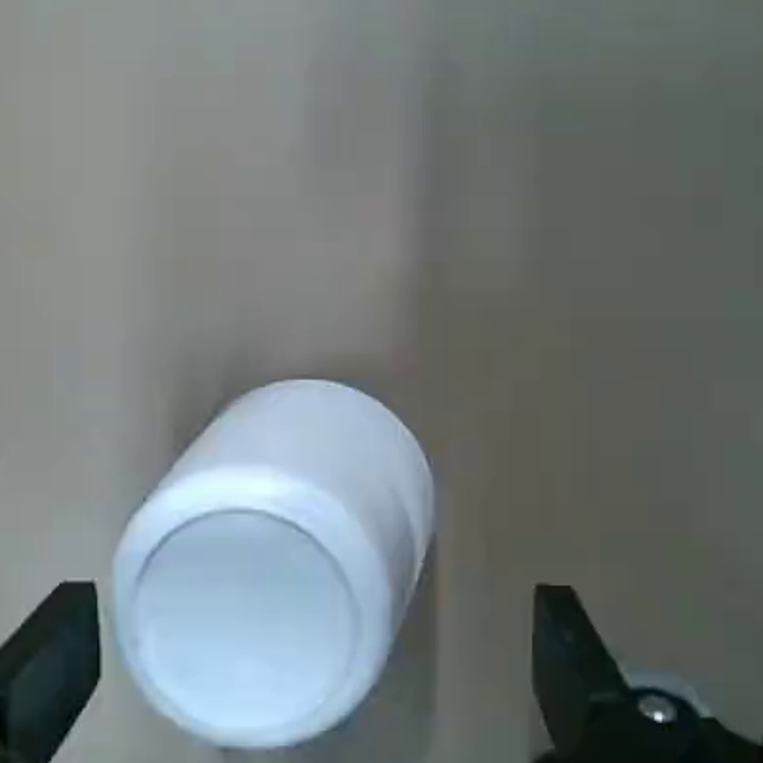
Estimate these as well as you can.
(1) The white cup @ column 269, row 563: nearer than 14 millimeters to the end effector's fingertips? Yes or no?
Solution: No.
